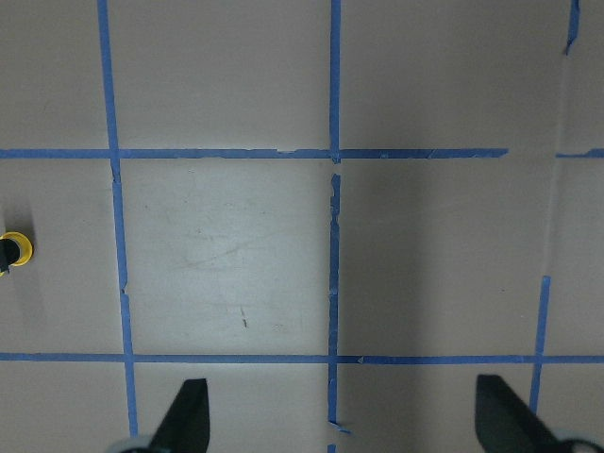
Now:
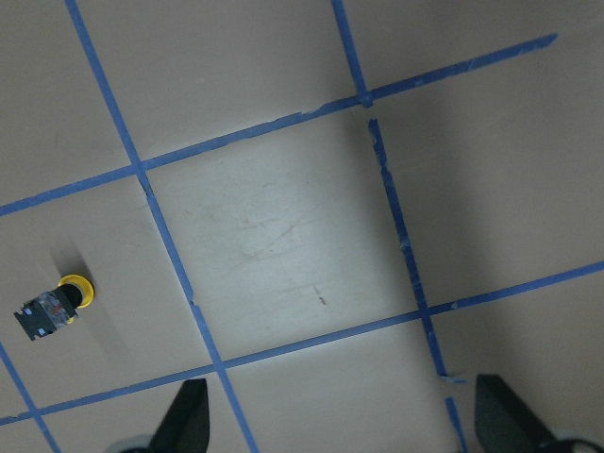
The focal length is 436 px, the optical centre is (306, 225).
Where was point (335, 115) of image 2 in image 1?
[305, 161]
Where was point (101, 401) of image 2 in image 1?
[2, 362]
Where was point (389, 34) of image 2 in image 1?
[368, 109]
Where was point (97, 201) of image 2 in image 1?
[65, 171]
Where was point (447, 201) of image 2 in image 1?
[380, 265]
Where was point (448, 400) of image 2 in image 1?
[331, 447]
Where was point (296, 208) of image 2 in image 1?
[247, 232]
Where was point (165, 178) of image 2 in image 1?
[136, 171]
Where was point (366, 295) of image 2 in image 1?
[286, 329]
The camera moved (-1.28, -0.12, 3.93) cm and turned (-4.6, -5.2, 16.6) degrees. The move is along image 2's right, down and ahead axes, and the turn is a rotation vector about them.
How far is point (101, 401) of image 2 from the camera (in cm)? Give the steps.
In image 1: (2, 362)
Lens distortion: small
With the camera's turn undone = (2, 362) rotated by (4.6, 5.2, -16.6) degrees = (106, 388)
Parallax in y = 388 - 401 = -13 px
Pixels from centre = 388 - 225 = 163 px
Depth = (focal length * move down - pixels from centre * move ahead) / parallax = (436 * (-0.12) - 163 * 3.93) / (-13) = (-52.32 - 640.59) / (-13) = -692.91 / (-13) = 53.3 cm
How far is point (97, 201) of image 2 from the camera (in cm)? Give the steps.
In image 1: (65, 171)
Lens distortion: small
With the camera's turn undone = (65, 171) rotated by (4.6, 5.2, -16.6) degrees = (103, 202)
Parallax in x = 103 - 97 = 6 px, too small to triangulate
Depth ≈ 45.1 cm
